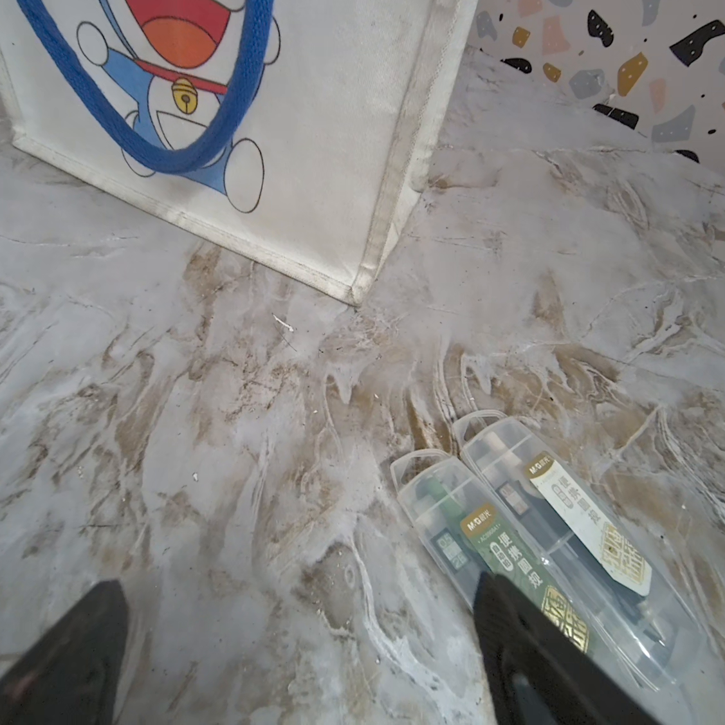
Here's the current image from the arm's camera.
In the pointing direction, the distance still to close between the jaws and the canvas bag at pixel 121,29 is 0.23 m.
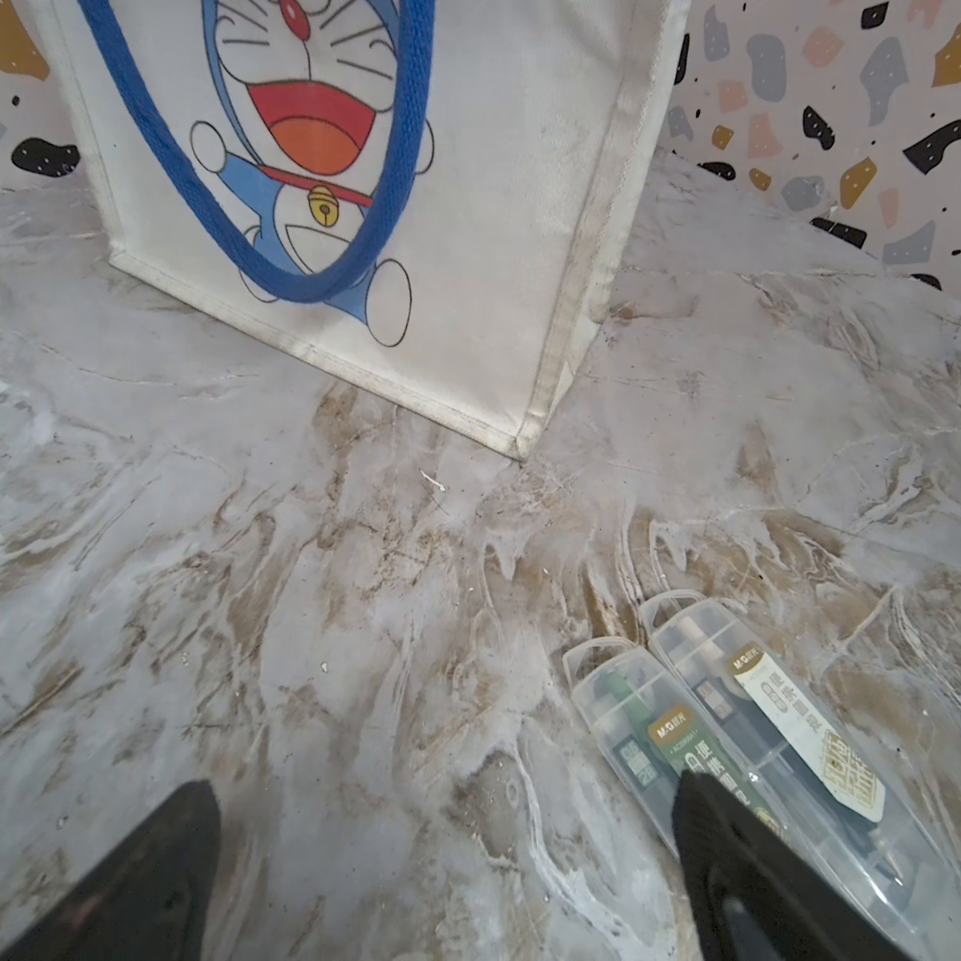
In the pointing direction, the distance still to close between the jaws and the canvas bag at pixel 463,328 is 0.22 m.
